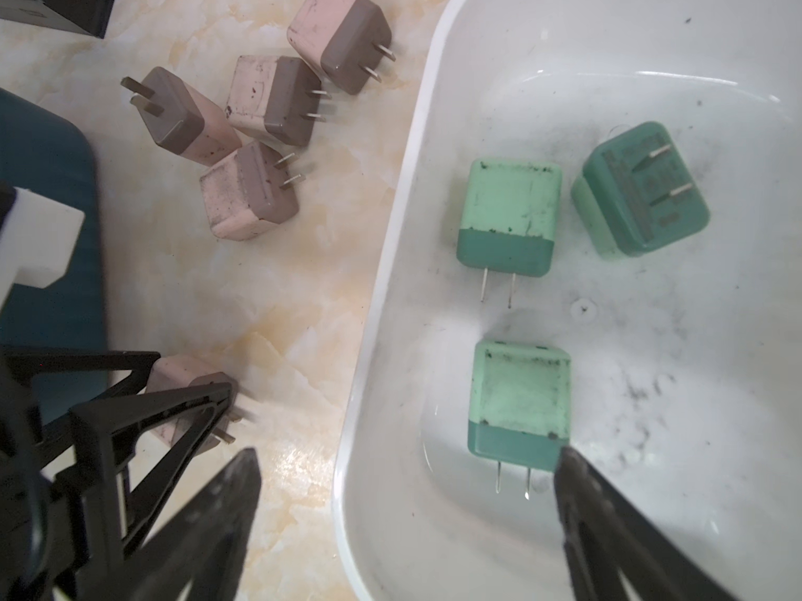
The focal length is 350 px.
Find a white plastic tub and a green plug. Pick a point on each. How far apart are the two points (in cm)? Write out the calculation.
White plastic tub: at (742, 341), depth ≈ 15.5 cm
Green plug: at (637, 199), depth ≈ 12.8 cm
Difference in the image plane ≈ 8.2 cm
Depth difference = 15.5 − 12.8 = 2.7 cm
Total distance = √(difference in the image plane² + depth difference²) = √(8.2² + 2.7²) = 8.6 cm
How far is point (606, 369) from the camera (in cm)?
16.8
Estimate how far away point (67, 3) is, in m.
0.259
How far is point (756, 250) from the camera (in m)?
0.156
